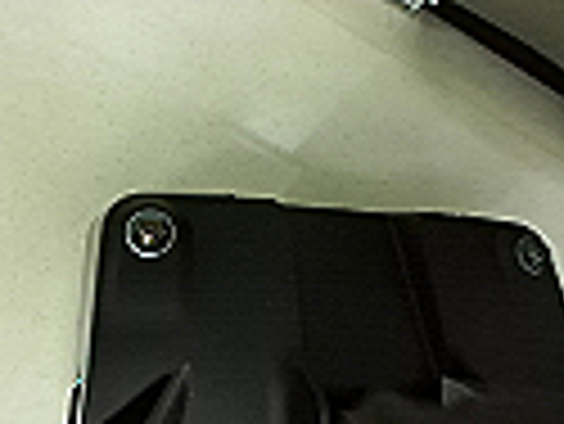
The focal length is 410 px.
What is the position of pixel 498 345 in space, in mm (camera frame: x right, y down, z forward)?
(276, 171, 550)

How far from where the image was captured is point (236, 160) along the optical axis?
84.7 centimetres

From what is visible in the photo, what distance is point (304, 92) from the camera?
3.137 feet

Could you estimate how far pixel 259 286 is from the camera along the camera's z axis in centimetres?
45.8

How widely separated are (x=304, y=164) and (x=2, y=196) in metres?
0.584

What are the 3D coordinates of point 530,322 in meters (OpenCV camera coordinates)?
(0.332, 0.149, 0.581)

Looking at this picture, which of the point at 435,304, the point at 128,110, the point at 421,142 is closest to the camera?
the point at 435,304

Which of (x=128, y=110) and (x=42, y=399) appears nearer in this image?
(x=42, y=399)

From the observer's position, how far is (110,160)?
29.59 inches

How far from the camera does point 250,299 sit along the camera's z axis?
0.450 m

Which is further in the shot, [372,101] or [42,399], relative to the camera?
[372,101]

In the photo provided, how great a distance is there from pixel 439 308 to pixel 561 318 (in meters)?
0.200

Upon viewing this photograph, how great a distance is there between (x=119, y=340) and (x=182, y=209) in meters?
0.154

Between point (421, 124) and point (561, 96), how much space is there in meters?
0.536

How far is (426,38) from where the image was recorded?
1133 millimetres

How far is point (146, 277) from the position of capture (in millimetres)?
424

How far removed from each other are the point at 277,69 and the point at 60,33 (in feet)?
1.518

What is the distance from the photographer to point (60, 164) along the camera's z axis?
2.351 feet

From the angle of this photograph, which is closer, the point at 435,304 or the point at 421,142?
the point at 435,304

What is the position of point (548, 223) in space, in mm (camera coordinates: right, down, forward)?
(680, 29, 1112)

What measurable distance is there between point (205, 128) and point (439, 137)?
0.595 meters

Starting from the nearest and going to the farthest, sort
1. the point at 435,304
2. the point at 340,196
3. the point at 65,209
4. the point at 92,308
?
1. the point at 92,308
2. the point at 435,304
3. the point at 65,209
4. the point at 340,196

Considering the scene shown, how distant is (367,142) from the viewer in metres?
0.979
